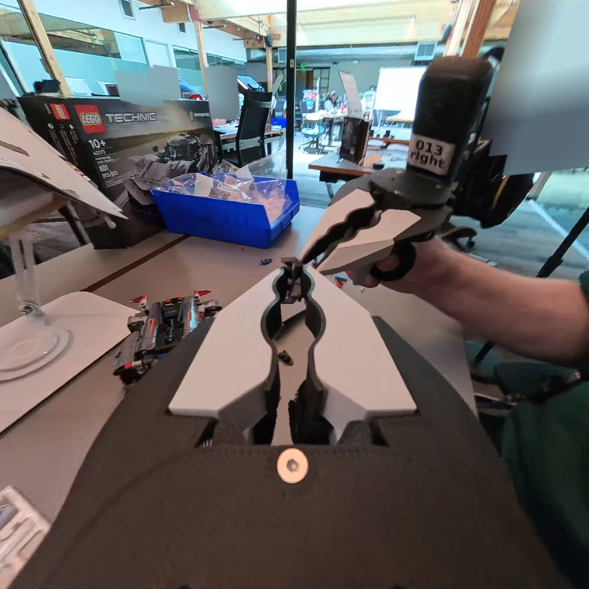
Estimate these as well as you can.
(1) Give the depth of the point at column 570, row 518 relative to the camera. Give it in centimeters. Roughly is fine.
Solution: 18 cm
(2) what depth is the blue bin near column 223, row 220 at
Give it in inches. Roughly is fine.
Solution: 21 in
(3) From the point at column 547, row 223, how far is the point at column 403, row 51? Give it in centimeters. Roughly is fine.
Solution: 459 cm
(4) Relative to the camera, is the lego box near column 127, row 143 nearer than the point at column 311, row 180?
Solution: Yes
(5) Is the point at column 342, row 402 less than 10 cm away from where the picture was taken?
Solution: Yes
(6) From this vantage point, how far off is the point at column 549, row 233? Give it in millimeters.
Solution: 2532 mm
